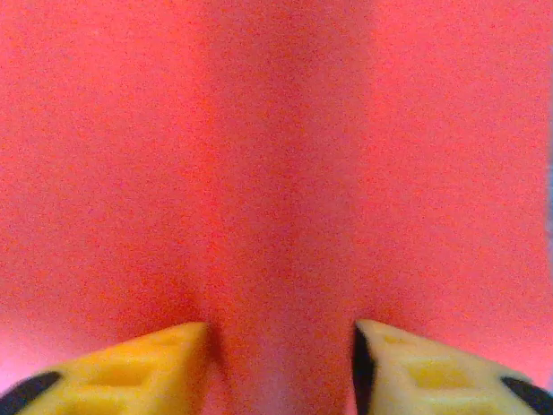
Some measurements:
farther-by the spot at 510,35 vs the spot at 487,395: 23 mm.
depth reading for the spot at 56,6: 76 mm.
lens-to-spot at 493,53 distance: 81 mm.
the spot at 426,277 distance from viewpoint: 94 mm.
the spot at 463,308 z distance from camera: 96 mm.
the spot at 165,38 depth estimate: 78 mm.
range the spot at 463,308 to the spot at 56,6: 124 mm.
